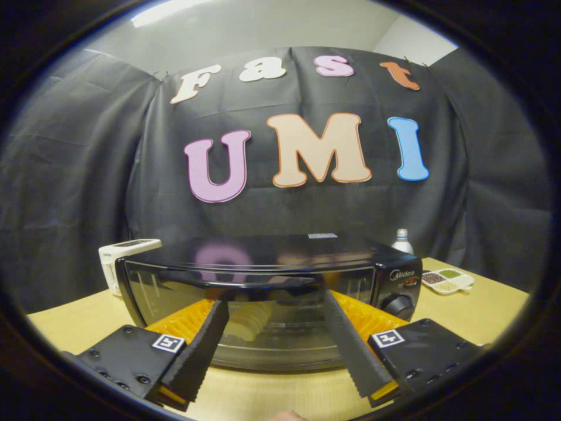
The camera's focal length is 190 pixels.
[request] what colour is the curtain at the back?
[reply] the curtain is black.
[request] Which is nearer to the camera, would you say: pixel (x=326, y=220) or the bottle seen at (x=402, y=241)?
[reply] That's the bottle seen at (x=402, y=241).
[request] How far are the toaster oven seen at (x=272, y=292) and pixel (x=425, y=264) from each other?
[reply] Close to 71.5 centimetres.
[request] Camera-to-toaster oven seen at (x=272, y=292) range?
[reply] The toaster oven seen at (x=272, y=292) sits about 12.2 centimetres away.
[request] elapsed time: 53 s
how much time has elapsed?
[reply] 53 seconds
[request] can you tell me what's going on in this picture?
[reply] a gripper with two fingers is facing a black toaster oven on a table, with big cutout letters on a dark curtain behind it.
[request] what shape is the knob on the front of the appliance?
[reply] the knob is round.
